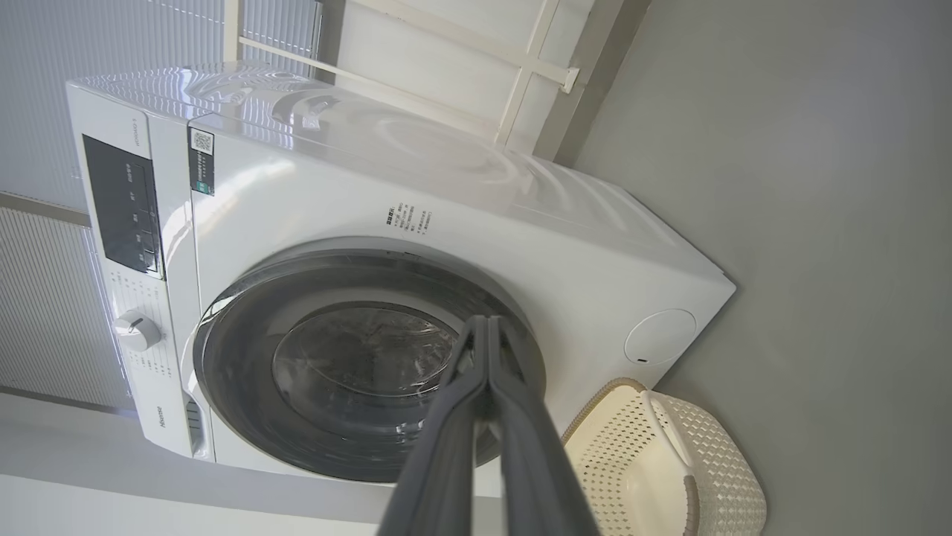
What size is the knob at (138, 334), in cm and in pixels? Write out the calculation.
Real size ≈ 5.4 cm
Edge pixels: (125, 312), (147, 349)
Size in the image = sqrt((147 - 125)^2 + (349 - 312)^2) = 43 px
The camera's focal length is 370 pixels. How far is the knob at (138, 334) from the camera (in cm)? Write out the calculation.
Depth = focal length * real size / size in the image = 370 * 5.4 / 43 = 46.5 cm
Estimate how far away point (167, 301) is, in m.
0.437
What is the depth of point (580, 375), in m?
0.536
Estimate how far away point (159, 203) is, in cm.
37.4
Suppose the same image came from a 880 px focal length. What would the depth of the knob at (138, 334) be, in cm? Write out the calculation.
Depth = focal length * real size / size in the image = 880 * 5.4 / 43 = 110.5 cm
